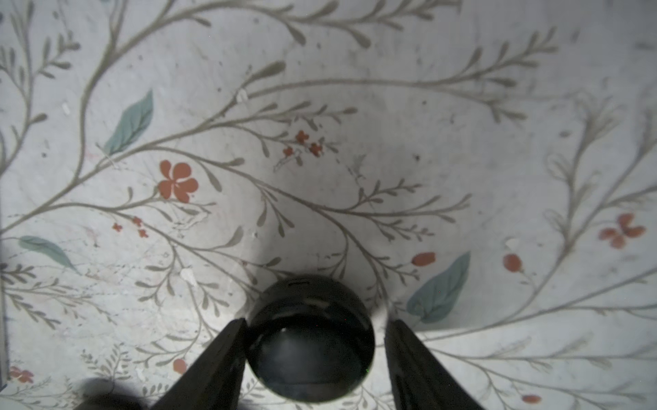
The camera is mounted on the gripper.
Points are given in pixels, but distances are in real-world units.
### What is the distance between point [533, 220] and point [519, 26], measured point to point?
5.6 centimetres.

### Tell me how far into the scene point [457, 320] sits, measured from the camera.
9.4 centimetres.

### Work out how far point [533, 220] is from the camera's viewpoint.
7.8 centimetres.

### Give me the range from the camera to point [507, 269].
8.5 centimetres.

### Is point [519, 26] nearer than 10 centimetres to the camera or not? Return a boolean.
True

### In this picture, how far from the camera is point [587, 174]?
7.2 centimetres.

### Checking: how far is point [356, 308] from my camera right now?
8.4 centimetres.

